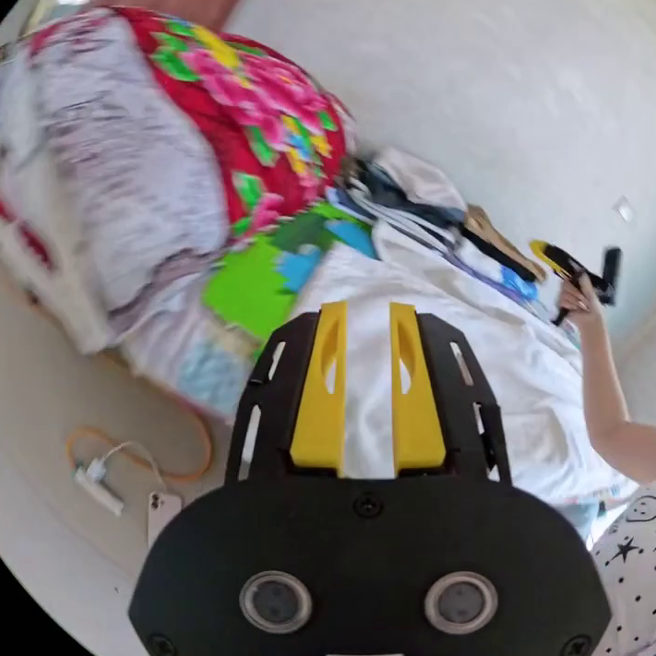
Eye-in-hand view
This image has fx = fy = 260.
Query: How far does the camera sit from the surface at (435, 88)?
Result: The surface at (435, 88) sits about 82.4 cm away.
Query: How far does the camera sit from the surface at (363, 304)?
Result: The surface at (363, 304) sits about 52.5 cm away.
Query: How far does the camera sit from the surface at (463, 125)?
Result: The surface at (463, 125) sits about 90.9 cm away.
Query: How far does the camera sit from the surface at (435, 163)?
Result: The surface at (435, 163) sits about 108.8 cm away.
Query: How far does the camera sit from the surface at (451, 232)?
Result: The surface at (451, 232) sits about 88.9 cm away.
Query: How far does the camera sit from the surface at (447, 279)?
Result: The surface at (447, 279) sits about 81.3 cm away.
